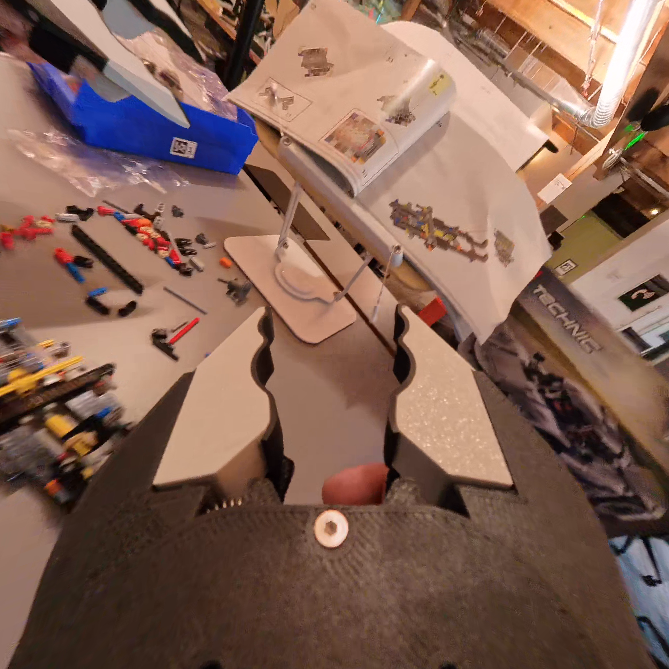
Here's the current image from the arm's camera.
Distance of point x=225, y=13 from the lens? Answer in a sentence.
Judging by eye, point x=225, y=13 is 225.4 centimetres from the camera.
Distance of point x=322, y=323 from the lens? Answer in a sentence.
Judging by eye, point x=322, y=323 is 46.1 centimetres from the camera.
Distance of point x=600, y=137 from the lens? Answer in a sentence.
Judging by eye, point x=600, y=137 is 470.4 centimetres from the camera.
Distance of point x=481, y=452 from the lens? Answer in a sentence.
Judging by eye, point x=481, y=452 is 6.7 centimetres from the camera.
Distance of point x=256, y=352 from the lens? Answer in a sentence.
Judging by eye, point x=256, y=352 is 9.8 centimetres from the camera.
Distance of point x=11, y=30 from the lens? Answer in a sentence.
Judging by eye, point x=11, y=30 is 20.1 centimetres from the camera.
